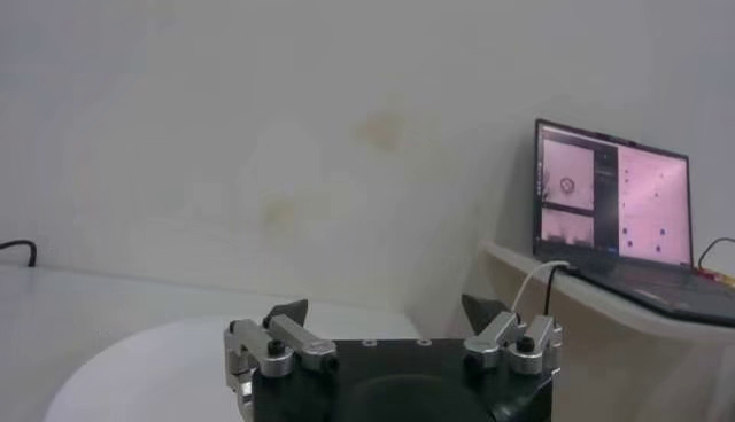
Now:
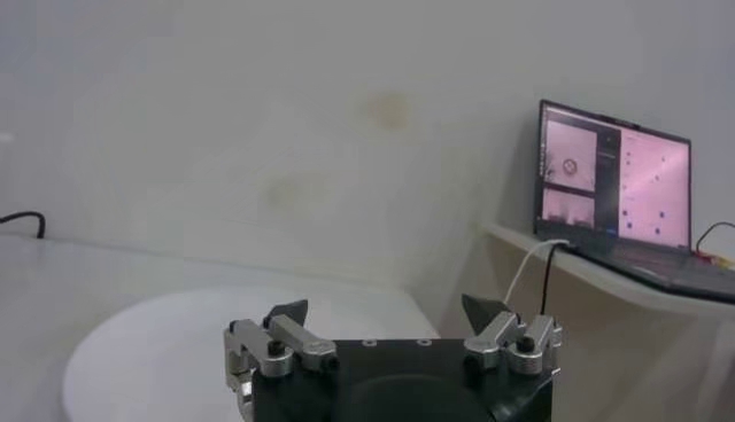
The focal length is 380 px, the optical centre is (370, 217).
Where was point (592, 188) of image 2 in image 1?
[590, 207]
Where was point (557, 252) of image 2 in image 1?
[557, 275]
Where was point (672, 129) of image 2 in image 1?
[669, 145]
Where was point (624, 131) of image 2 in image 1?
[620, 148]
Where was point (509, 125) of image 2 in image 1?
[505, 144]
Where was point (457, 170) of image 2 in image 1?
[454, 190]
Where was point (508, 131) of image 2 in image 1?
[504, 150]
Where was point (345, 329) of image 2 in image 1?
hidden
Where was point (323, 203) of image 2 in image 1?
[319, 226]
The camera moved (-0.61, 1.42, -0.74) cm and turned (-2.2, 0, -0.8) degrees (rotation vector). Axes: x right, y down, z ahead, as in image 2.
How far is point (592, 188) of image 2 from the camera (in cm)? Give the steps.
Same point in image 1: (590, 207)
Lens distortion: small
Corrected for the turn = (590, 207) rotated by (2.2, 0, 0.8) degrees = (591, 195)
Disparity in y = 195 - 188 = 7 px, too small to triangulate
Depth by eye: about 71.6 cm
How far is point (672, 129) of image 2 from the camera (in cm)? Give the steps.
Same point in image 1: (669, 145)
Lens distortion: small
Corrected for the turn = (669, 145) rotated by (2.2, 0, 0.8) degrees = (672, 134)
Disparity in y = 134 - 129 = 5 px, too small to triangulate
Depth by eye: about 83.3 cm
